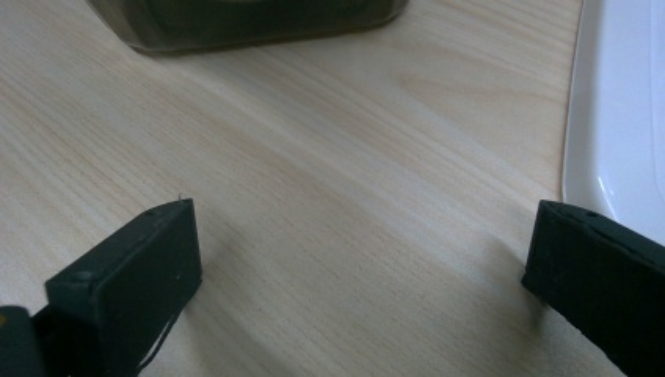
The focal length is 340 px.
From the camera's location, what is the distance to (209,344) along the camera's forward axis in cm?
8.8

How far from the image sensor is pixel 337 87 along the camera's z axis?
127 millimetres

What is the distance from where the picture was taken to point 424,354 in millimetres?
87

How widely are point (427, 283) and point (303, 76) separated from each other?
0.283 feet

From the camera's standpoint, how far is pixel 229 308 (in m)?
0.09

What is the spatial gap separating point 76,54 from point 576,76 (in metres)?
0.20

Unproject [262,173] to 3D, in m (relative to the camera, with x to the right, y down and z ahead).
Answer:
(-0.022, -0.005, 0.111)

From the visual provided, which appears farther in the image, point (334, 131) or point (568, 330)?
point (334, 131)

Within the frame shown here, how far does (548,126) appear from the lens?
0.390 feet

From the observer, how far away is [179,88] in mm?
128

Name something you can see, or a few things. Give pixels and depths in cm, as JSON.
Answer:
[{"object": "bare table", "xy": [330, 206], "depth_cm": 10.6}]

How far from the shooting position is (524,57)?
5.28 inches

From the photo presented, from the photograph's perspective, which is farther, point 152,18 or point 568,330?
point 152,18

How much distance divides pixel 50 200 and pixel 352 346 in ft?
0.34

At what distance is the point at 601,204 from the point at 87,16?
209mm

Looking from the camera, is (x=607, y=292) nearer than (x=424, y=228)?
Yes

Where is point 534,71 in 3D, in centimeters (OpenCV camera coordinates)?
(7.8, -4.5, 13.1)

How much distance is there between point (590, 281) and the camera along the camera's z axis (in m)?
0.07
